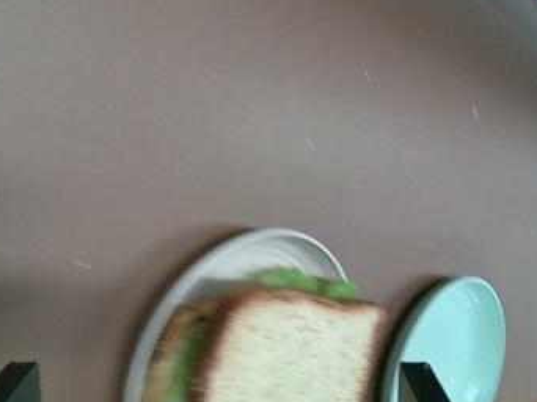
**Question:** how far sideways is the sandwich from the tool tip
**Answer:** Approximately 10 mm right.

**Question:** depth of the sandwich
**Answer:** Around 372 mm.

